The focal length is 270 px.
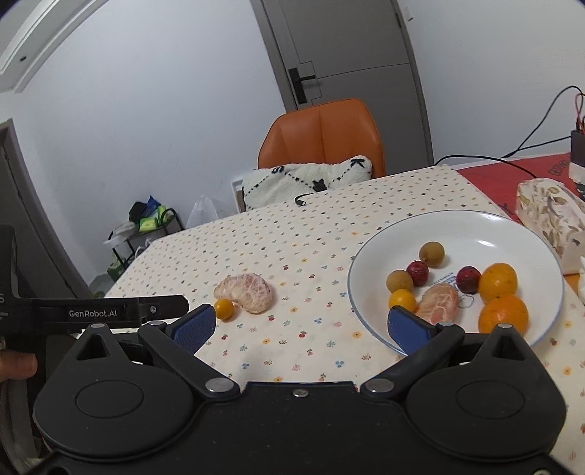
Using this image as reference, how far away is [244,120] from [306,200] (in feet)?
4.276

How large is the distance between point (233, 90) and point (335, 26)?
0.756 m

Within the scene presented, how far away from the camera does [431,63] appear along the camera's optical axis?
45.45 inches

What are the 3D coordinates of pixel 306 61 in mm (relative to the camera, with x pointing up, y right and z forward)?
(1077, 32, 1385)

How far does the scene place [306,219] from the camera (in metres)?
0.470

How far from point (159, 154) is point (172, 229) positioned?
56.2 cm

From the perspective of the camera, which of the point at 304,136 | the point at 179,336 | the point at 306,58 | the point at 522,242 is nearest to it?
the point at 179,336

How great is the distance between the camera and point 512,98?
2.150ft

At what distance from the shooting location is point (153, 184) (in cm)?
179.7

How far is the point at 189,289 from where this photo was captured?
38.1 centimetres

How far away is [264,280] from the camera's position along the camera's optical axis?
31.7cm

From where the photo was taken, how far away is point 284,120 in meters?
0.977

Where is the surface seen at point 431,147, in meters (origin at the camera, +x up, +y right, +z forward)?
(0.634, 0.878, 1.607)

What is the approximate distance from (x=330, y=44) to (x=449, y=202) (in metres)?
1.466

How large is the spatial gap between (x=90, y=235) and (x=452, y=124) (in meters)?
2.969

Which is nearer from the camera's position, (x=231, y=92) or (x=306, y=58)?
(x=306, y=58)

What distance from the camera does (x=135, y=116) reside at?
1.540 m

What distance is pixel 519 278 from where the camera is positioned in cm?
19.8

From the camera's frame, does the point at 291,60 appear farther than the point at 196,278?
Yes

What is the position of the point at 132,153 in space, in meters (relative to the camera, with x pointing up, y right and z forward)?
(0.652, -1.250, 1.674)

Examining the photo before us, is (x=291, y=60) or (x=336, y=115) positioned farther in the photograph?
(x=291, y=60)

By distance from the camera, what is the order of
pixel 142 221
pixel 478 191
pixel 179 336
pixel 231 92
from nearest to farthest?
pixel 179 336 → pixel 478 191 → pixel 231 92 → pixel 142 221
